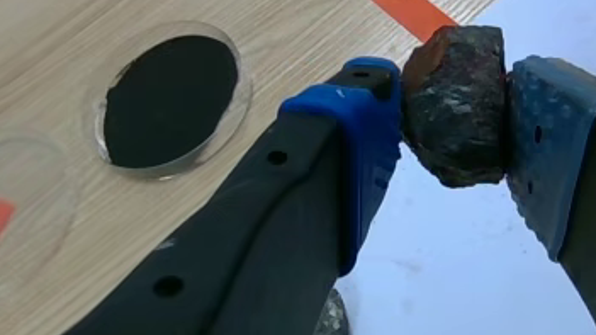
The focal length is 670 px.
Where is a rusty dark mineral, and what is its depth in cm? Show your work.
Position in the image: (452, 77)
Endpoints: (454, 28), (454, 186)
Apparent size = 186 - 28 = 158 px
Physical size ≈ 3.5 cm
Depth = focal length × physical size / apparent size = 670 × 3.5 / 158 = 14.8 cm
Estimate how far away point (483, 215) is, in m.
0.278
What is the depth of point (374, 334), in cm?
26.1
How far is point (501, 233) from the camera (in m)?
0.272
